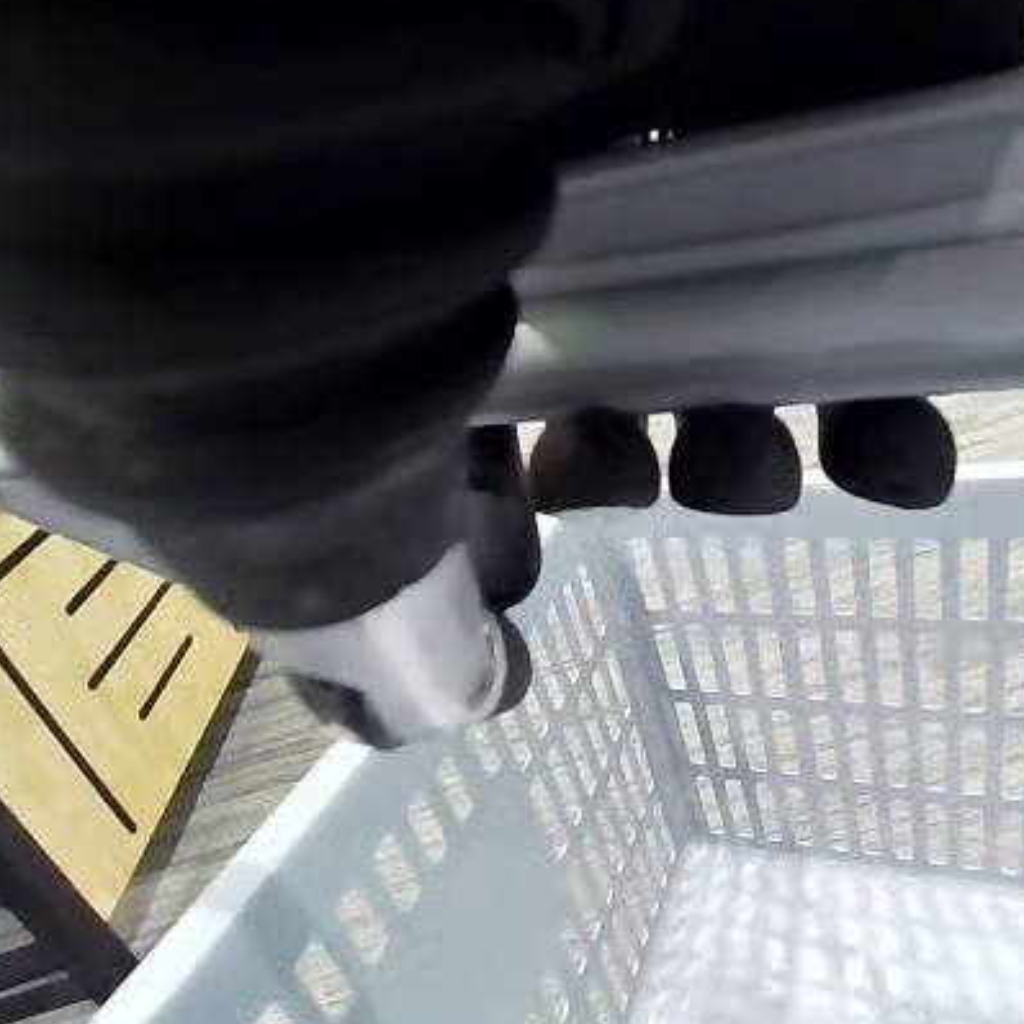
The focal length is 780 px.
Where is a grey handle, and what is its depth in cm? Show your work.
Position in the image: (1020, 222)
Edges: (942, 95), (965, 389)
Size in the image = √((965 − 942)² + (389 − 95)²) = 295 px
Actual size ≈ 2.9 cm
Distance from the camera = focal length × actual size ÷ size in the image = 780 × 2.9 ÷ 295 = 7.7 cm
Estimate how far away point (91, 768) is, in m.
0.97
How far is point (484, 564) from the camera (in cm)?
9.2
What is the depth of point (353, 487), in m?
0.06
